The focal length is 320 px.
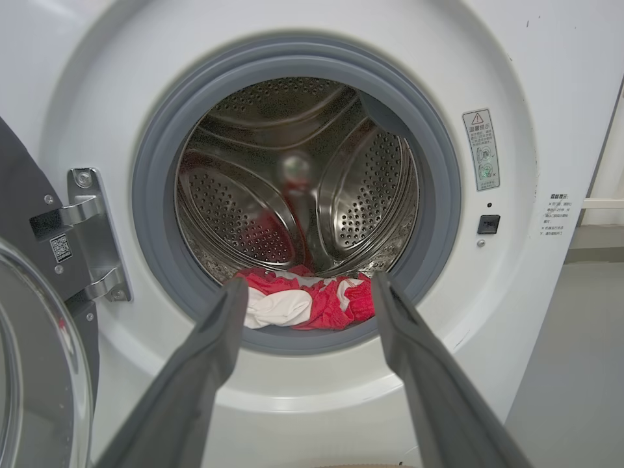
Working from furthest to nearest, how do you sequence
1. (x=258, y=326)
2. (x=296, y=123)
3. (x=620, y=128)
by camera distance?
(x=620, y=128)
(x=296, y=123)
(x=258, y=326)

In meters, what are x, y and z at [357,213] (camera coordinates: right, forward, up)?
(0.089, 0.629, 0.039)

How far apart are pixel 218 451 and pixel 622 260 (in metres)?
1.430

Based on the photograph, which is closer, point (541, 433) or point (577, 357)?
point (541, 433)

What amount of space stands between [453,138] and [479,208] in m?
0.080

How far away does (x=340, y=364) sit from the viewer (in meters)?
0.381

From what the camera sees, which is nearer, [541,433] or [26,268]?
[26,268]

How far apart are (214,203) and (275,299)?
0.993 ft

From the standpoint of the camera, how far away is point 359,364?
384mm

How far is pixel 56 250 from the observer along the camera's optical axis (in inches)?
9.39

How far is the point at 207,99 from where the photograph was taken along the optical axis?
10.11 inches

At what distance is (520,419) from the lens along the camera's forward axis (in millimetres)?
587

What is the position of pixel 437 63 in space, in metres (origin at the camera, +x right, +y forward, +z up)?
(0.106, 0.262, 0.145)

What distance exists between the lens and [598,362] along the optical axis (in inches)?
28.19

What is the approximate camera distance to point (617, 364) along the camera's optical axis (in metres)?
0.705

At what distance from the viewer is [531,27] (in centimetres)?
24.5

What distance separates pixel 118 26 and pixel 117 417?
39.2 cm

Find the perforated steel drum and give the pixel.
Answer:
(352, 195)
